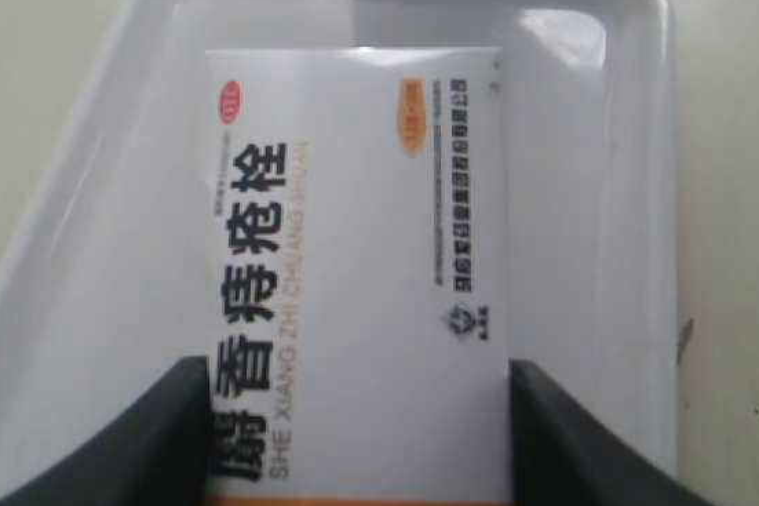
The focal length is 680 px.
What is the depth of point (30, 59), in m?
0.276
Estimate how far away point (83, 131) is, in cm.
24.8
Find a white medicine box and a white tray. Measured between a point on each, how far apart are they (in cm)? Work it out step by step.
White medicine box: at (360, 301), depth ≈ 11.0 cm
White tray: at (594, 134), depth ≈ 21.9 cm
Offset in the image plane ≈ 8.7 cm
Depth offset = 21.9 − 11.0 = 10.9 cm
Distance = √(offset in the image plane² + depth offset²) = √(8.7² + 10.9²) = 13.9 cm
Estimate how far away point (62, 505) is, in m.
0.072
